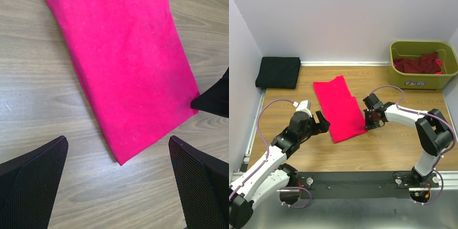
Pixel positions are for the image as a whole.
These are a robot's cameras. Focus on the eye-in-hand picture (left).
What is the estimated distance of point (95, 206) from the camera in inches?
10.50

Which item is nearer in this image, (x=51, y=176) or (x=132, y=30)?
(x=51, y=176)

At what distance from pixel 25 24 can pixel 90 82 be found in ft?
0.354

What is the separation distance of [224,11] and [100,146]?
0.421 m

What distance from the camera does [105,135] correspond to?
0.896 feet

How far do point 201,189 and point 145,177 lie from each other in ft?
0.754

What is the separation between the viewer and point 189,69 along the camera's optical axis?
350mm

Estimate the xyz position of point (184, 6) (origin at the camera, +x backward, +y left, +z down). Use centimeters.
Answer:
(-36.3, -13.9, -21.4)

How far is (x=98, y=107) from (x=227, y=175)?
0.698ft

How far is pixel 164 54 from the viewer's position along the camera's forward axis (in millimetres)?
325

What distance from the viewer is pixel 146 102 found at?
305 millimetres

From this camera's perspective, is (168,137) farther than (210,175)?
Yes

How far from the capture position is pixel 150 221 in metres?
0.304

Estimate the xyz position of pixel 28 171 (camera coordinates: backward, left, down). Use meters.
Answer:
(-0.093, 0.042, 0.028)

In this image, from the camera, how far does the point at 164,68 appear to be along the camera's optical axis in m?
0.323

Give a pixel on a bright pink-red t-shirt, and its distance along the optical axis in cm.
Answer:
(128, 71), 29.2 cm

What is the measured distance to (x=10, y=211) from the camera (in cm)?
7.9

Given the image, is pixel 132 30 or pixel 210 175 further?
pixel 132 30
